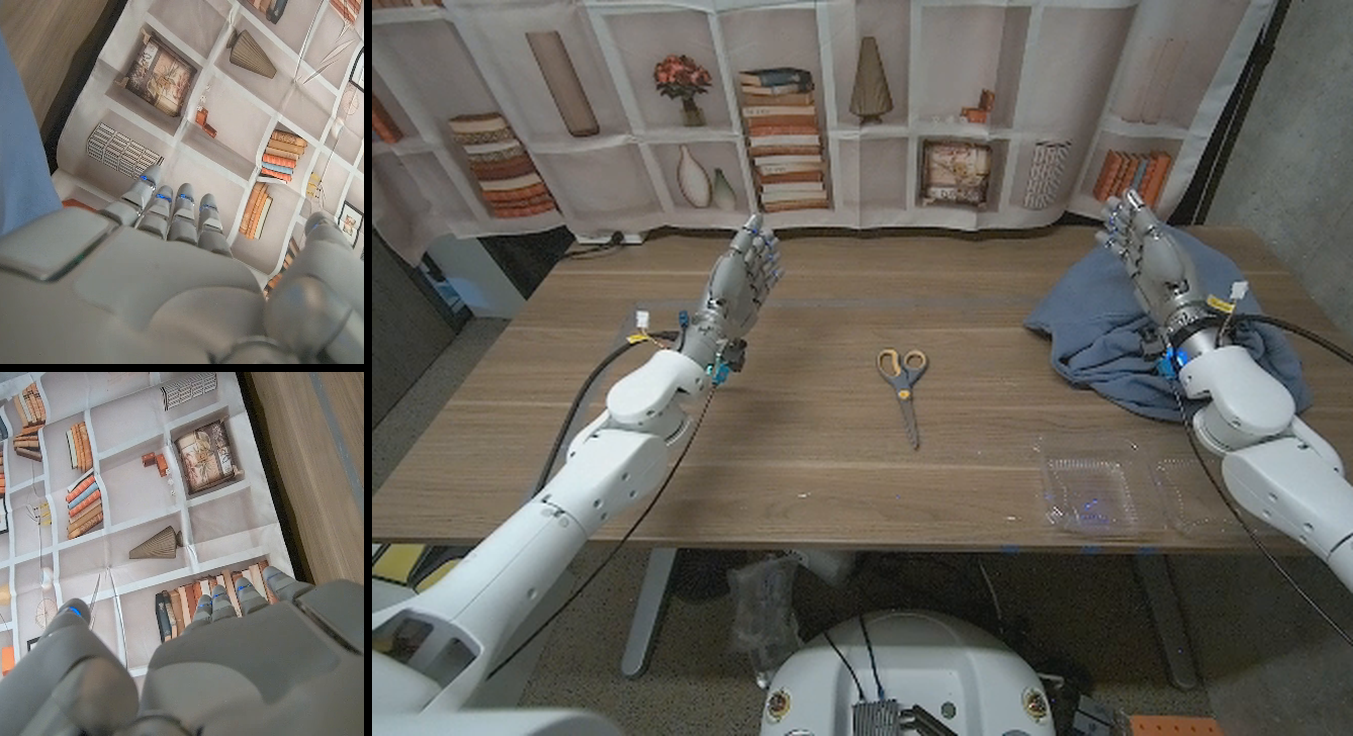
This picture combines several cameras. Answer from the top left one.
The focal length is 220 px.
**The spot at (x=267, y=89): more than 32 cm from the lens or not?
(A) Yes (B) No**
(A) Yes

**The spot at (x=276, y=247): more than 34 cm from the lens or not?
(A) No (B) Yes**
(B) Yes

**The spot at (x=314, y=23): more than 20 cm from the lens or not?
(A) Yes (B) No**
(A) Yes

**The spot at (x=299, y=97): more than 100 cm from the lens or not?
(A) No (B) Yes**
(A) No

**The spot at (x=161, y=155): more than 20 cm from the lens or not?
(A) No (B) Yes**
(B) Yes

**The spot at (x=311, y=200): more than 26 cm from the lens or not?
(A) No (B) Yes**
(B) Yes

